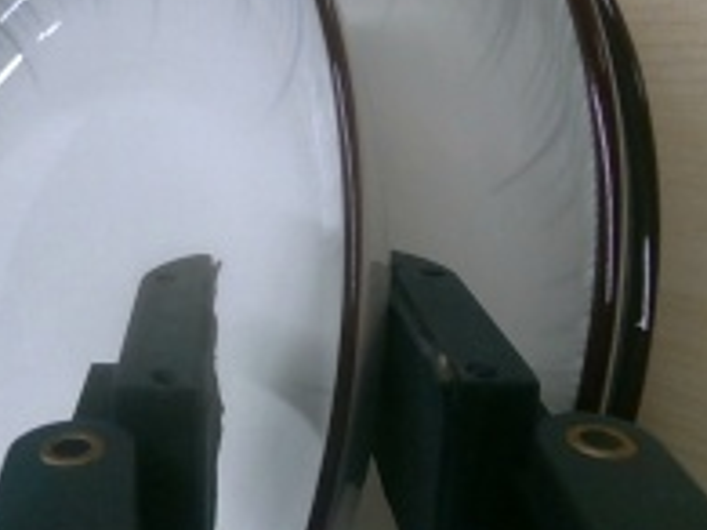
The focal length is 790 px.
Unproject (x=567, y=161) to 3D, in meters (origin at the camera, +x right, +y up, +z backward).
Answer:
(0.032, 0.016, -0.130)

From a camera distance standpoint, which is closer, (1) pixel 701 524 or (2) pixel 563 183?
(1) pixel 701 524

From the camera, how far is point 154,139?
0.17m

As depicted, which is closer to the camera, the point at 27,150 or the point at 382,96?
the point at 382,96

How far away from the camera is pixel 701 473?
118mm

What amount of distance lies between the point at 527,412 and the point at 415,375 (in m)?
0.01

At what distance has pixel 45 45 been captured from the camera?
185 mm

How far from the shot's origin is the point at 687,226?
0.13 meters

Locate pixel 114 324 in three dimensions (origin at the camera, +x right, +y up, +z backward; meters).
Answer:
(-0.054, -0.014, -0.172)

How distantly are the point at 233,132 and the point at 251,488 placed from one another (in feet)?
0.23

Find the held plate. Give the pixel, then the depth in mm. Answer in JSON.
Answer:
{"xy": [85, 190], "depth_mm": 183}

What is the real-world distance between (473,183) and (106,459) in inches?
3.30

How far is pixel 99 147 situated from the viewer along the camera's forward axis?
0.18 m

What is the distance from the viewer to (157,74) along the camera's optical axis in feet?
0.55

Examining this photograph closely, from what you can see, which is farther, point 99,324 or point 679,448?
point 99,324

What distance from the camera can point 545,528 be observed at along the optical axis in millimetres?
68

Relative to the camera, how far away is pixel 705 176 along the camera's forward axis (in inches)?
4.95
